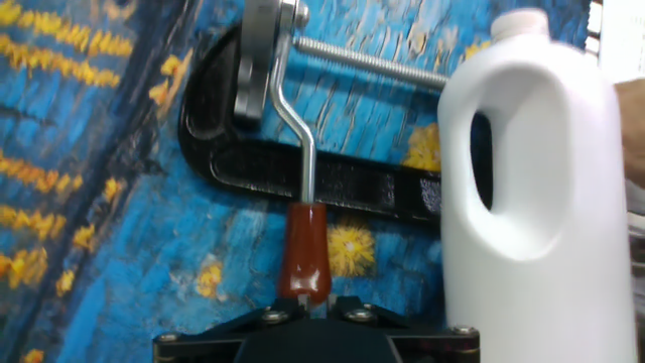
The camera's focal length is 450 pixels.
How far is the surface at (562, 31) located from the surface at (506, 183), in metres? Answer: 0.217 m
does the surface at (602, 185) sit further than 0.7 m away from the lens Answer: No
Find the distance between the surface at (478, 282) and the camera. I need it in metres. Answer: 0.305 m
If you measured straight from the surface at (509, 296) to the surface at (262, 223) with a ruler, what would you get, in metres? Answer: 0.189 m
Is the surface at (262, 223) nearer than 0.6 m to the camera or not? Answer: Yes
